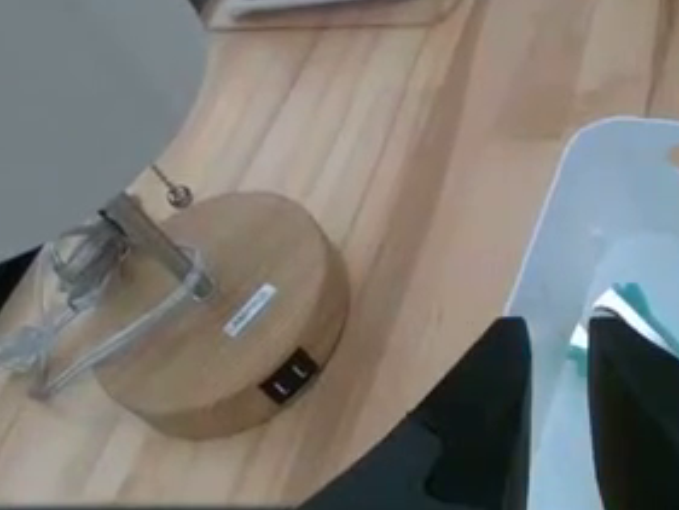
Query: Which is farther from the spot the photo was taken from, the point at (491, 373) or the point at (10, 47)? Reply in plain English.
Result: Between the point at (491, 373) and the point at (10, 47), the object deeper in the scene is the point at (10, 47).
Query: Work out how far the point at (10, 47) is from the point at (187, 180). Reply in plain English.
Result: In the real scene, the point at (10, 47) and the point at (187, 180) are separated by 31.2 cm, point to point.
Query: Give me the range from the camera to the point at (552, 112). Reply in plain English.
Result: In this image, the depth of the point at (552, 112) is roughly 47.5 cm.
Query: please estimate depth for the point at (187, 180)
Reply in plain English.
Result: The estimated depth of the point at (187, 180) from the camera is 56.5 cm.
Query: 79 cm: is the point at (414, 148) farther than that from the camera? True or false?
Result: false
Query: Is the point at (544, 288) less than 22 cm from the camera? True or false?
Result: false
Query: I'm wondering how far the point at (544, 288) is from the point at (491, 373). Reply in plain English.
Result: In the real scene, the point at (491, 373) and the point at (544, 288) are separated by 26.7 cm, point to point.
